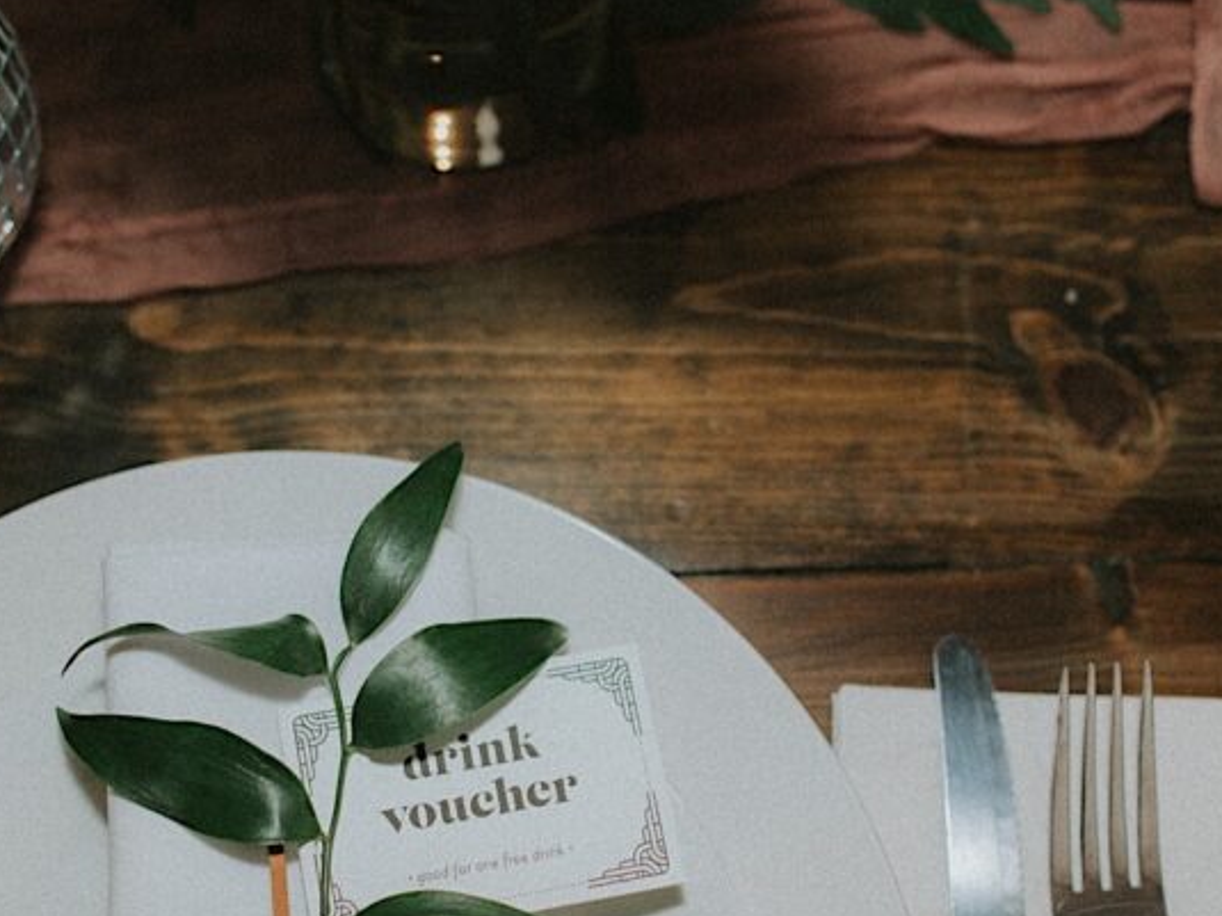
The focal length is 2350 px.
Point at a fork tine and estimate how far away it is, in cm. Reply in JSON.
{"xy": [1088, 802], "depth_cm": 55.2}
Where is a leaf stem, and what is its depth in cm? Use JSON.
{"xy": [334, 818], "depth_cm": 49.7}
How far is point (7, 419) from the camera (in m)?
0.615
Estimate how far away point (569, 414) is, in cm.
61.5
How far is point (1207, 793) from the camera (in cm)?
56.8
